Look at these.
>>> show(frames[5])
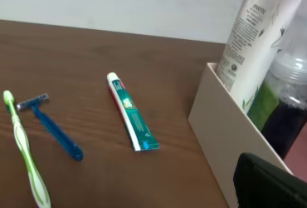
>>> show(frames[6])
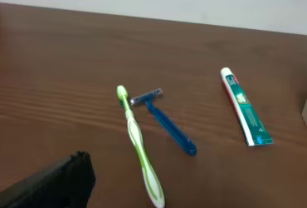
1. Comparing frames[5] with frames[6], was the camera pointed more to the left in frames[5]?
no
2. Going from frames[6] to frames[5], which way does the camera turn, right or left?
right
